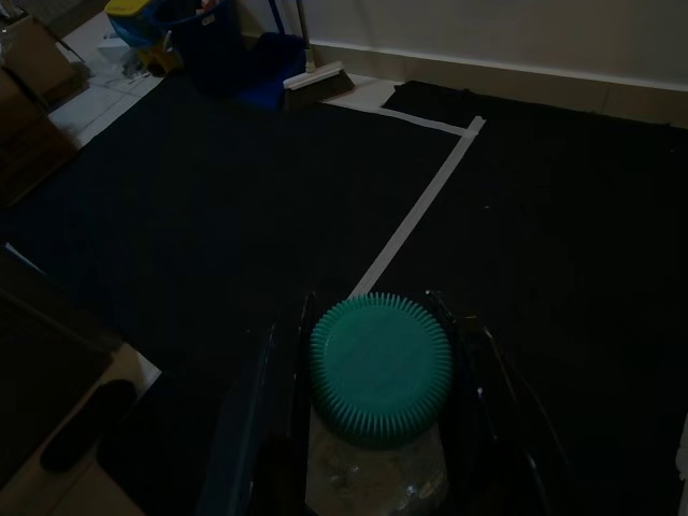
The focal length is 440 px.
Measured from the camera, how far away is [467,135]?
125.6 centimetres

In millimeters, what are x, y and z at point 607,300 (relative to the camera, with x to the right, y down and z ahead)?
(531, 88, 885)

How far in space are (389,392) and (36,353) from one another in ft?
3.491

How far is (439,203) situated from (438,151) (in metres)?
0.200

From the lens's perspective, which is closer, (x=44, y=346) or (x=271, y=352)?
(x=271, y=352)

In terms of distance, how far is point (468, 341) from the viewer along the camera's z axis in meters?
0.082

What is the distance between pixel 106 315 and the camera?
116.9 centimetres

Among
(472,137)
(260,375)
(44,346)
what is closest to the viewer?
(260,375)

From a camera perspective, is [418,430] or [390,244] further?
[390,244]

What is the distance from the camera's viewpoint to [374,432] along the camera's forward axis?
0.077 meters

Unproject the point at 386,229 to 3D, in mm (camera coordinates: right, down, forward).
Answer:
(99, -71, 1118)

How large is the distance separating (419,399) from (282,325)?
0.029 m

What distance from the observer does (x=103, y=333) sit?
1058mm

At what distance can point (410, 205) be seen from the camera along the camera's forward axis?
1.146 metres

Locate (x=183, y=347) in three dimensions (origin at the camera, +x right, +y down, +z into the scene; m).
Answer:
(-0.397, 0.218, 1.051)

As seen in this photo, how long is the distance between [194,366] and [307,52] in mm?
1144

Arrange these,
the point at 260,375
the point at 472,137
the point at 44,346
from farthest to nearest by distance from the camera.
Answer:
1. the point at 472,137
2. the point at 44,346
3. the point at 260,375

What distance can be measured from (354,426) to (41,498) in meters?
1.161

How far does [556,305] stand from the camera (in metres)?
0.901

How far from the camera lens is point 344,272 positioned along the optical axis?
1069 mm

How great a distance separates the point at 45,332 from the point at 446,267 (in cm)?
87.6

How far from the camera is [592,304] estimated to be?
2.908ft

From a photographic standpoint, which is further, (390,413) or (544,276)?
(544,276)
